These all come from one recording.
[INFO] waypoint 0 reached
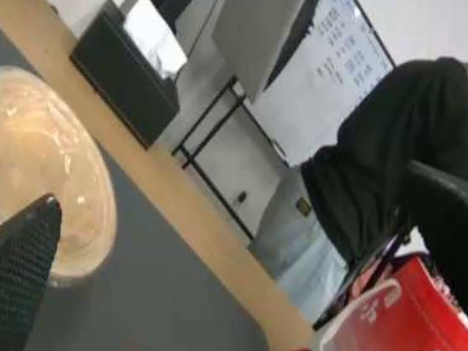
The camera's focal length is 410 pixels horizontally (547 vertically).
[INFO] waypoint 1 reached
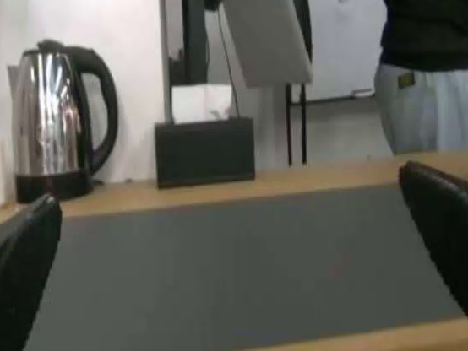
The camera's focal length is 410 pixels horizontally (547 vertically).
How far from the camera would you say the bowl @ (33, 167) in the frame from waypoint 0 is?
Looks like 14.6 inches.
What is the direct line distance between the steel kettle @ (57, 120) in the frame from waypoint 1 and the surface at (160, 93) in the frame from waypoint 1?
Around 9.3 inches.
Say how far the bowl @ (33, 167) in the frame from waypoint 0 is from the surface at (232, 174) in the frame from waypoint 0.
Estimated: 112.2 inches.
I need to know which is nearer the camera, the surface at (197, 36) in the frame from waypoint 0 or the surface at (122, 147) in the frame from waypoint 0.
The surface at (122, 147) in the frame from waypoint 0 sits closer.
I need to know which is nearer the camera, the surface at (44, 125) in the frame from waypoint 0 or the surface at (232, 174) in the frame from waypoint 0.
It looks like the surface at (44, 125) in the frame from waypoint 0 is nearer.
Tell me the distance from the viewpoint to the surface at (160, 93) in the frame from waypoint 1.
That's 34.9 inches.
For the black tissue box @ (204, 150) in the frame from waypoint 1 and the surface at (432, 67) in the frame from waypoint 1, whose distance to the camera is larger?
The surface at (432, 67) in the frame from waypoint 1 lies farther out.
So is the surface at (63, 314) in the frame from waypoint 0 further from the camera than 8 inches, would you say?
Yes
